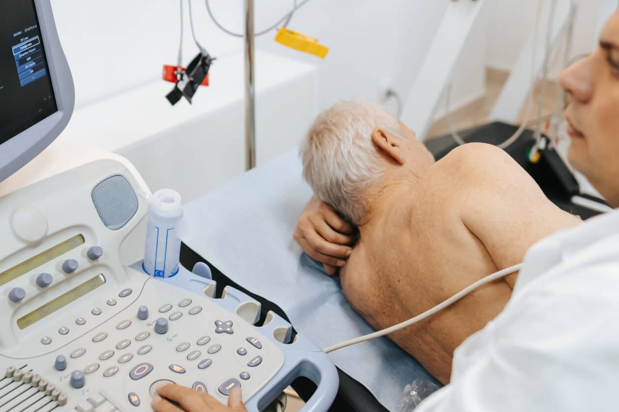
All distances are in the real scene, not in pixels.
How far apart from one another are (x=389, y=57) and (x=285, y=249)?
156 cm

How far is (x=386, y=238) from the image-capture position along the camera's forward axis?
1404 millimetres

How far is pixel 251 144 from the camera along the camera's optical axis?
1.81 meters

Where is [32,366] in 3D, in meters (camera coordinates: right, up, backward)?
(-0.37, -0.21, -1.01)

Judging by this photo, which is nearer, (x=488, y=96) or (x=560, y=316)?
(x=560, y=316)

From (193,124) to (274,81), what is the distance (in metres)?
0.30

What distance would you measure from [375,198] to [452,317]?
31 cm

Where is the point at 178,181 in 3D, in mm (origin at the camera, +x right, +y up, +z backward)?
(-317, 61, -1809)

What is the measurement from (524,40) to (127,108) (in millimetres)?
2481

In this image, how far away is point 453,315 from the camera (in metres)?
1.28

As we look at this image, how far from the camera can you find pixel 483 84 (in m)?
3.81

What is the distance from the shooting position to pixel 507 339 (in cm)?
73

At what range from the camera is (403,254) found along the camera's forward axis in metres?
1.35

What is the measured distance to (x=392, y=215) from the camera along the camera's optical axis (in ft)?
4.64

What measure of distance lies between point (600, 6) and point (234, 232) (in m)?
1.66

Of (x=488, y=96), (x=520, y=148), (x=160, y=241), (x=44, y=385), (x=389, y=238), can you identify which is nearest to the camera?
(x=44, y=385)

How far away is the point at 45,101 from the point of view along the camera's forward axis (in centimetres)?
111

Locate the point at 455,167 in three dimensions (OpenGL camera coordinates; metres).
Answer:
(0.25, 0.07, -1.31)

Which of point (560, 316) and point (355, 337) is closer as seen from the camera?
point (560, 316)

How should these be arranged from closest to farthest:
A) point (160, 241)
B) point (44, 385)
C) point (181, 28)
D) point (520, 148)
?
point (44, 385)
point (160, 241)
point (181, 28)
point (520, 148)

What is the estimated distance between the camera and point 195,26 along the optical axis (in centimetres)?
207

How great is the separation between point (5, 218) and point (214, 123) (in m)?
0.84

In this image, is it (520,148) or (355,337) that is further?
(520,148)
